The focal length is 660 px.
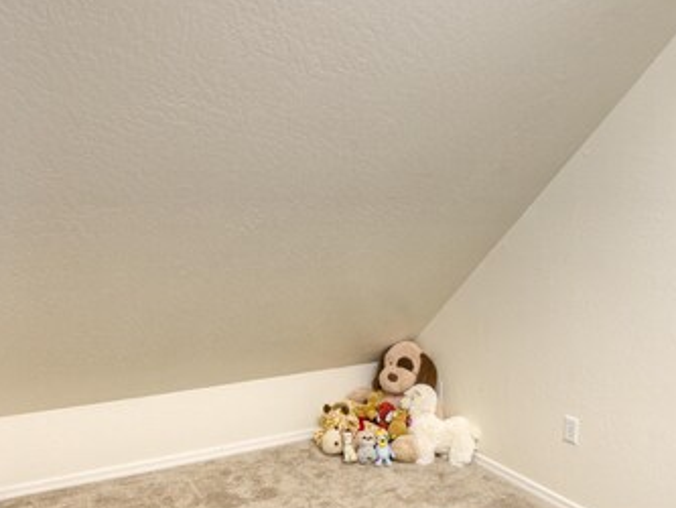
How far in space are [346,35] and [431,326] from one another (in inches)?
77.0

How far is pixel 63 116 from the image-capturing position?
1.53 meters

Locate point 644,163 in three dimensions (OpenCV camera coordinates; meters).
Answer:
(1.00, -0.29, 2.18)

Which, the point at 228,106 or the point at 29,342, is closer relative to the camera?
the point at 228,106

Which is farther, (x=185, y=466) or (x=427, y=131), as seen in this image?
(x=185, y=466)

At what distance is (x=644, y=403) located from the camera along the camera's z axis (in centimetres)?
220

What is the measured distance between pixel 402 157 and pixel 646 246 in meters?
0.87

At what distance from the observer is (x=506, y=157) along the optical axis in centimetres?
229

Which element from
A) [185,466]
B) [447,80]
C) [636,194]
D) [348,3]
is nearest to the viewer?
[348,3]

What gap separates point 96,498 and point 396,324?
5.08ft

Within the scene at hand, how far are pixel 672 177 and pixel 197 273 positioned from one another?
158cm

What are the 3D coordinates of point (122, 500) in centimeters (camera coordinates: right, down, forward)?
(-88, 102, 261)

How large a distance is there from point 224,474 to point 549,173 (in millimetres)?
1864

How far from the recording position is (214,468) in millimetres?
2922

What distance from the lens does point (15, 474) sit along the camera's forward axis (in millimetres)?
2641

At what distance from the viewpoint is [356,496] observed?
2.66 meters

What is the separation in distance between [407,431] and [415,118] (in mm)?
1682

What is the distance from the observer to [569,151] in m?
2.40

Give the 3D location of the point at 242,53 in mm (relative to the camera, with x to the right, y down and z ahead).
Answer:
(-219, -453, 1550)

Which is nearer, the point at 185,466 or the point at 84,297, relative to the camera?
the point at 84,297

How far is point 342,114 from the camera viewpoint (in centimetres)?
182

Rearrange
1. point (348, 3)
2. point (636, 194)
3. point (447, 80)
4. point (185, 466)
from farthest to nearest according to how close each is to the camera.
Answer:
point (185, 466) > point (636, 194) > point (447, 80) > point (348, 3)

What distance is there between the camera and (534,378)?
8.70 ft
